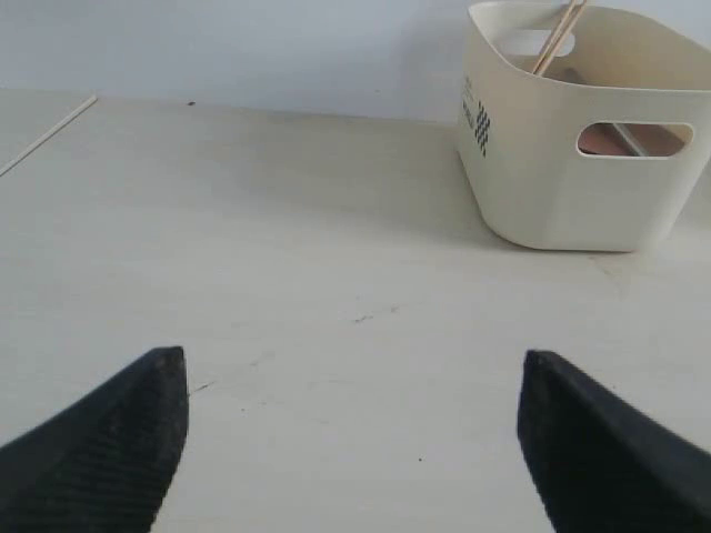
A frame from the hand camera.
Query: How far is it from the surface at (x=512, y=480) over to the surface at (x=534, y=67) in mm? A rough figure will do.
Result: 406 mm
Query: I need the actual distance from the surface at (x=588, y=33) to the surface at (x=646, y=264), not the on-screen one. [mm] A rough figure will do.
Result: 266 mm
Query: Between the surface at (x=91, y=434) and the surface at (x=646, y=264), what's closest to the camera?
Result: the surface at (x=91, y=434)
